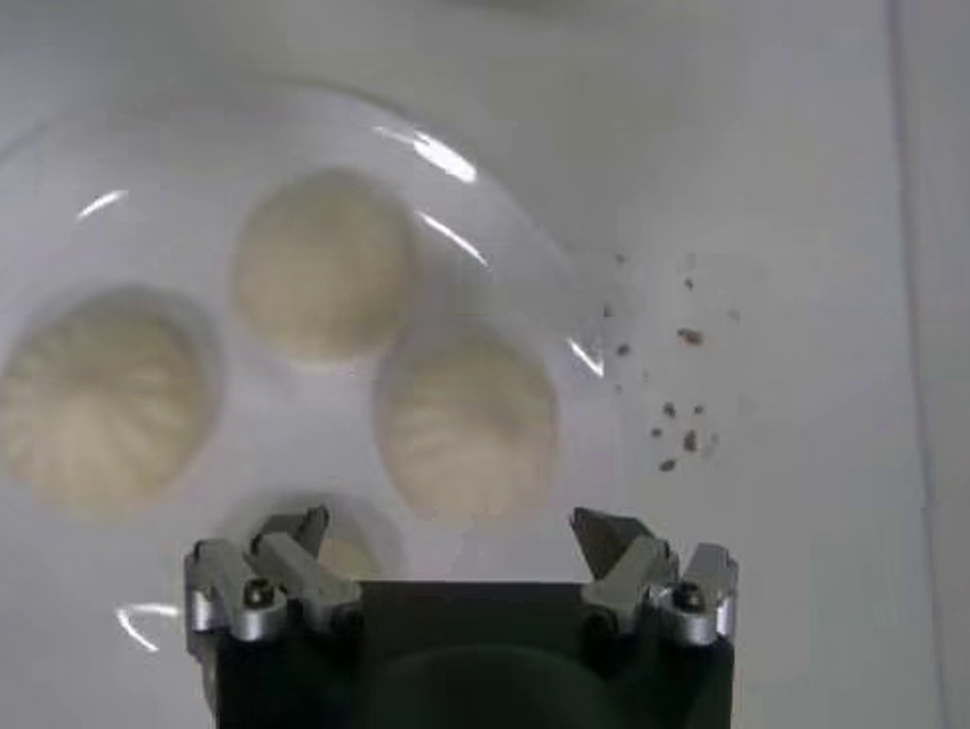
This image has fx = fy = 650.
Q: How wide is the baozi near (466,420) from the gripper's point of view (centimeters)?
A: Probably around 8.8 cm.
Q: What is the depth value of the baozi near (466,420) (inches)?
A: Somewhere near 12.3 in.
